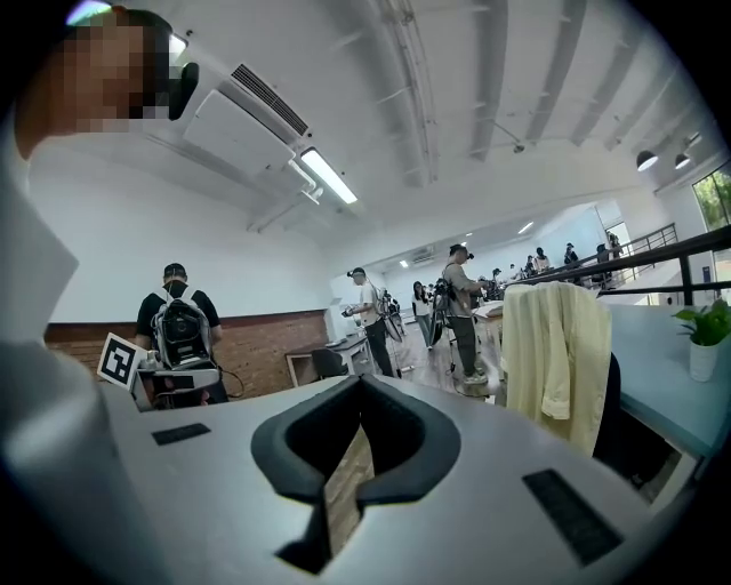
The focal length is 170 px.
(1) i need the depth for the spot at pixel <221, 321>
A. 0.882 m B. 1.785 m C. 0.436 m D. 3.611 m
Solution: B. 1.785 m
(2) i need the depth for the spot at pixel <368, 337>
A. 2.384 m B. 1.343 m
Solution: A. 2.384 m
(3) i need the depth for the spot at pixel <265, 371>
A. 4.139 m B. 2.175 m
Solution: B. 2.175 m
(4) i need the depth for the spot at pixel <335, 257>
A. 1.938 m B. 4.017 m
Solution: B. 4.017 m
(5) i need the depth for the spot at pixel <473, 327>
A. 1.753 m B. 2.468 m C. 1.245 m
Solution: A. 1.753 m
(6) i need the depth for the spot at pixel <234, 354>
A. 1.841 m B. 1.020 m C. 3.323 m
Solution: A. 1.841 m
